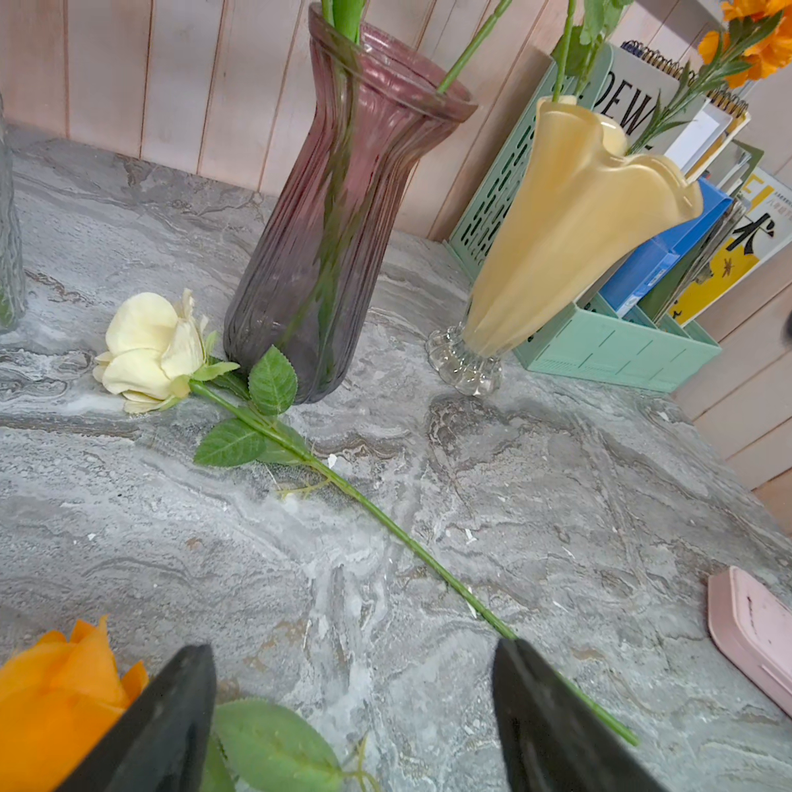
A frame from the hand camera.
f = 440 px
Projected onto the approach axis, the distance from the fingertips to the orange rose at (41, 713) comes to 0.02 m.
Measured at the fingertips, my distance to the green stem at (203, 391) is 0.23 m.
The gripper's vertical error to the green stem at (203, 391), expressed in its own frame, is 0.04 m down.
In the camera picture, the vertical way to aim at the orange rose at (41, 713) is down.
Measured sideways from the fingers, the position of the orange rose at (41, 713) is 0.10 m to the left.
